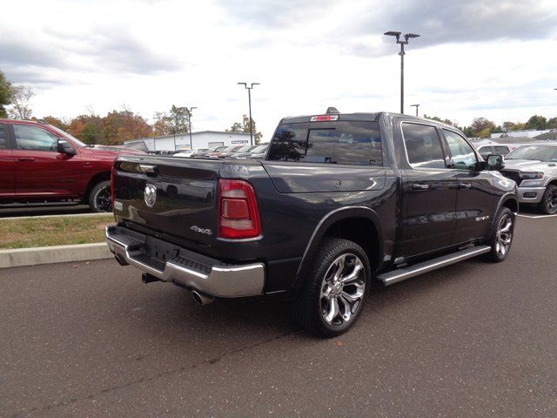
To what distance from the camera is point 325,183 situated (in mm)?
3086

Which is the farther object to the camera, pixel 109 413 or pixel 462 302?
pixel 462 302

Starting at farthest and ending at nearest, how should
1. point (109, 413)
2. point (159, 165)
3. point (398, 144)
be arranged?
point (398, 144), point (159, 165), point (109, 413)

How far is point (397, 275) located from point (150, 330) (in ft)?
7.17

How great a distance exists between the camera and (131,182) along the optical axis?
352cm

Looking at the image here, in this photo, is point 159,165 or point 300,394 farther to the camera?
point 159,165

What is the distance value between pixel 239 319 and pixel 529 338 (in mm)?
2384

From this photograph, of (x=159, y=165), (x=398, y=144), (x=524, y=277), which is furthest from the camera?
(x=524, y=277)

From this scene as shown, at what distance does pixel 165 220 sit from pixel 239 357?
115 centimetres

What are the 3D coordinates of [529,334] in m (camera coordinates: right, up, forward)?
(2.05, -1.03, 3.34)

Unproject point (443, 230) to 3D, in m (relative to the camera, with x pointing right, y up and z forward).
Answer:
(1.72, -0.22, 4.27)

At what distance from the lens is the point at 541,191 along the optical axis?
9336 millimetres

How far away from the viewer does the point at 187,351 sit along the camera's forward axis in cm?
305

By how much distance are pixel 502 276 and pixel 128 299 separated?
4.24 metres

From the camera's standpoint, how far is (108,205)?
796 centimetres

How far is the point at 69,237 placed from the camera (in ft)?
18.9

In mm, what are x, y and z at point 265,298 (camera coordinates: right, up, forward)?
(-91, -642, 2941)

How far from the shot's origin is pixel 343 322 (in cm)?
334

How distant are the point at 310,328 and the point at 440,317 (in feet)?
4.37

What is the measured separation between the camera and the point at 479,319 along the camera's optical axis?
3650 mm

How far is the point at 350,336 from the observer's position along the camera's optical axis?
10.9 ft

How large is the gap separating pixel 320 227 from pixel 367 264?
2.34 ft
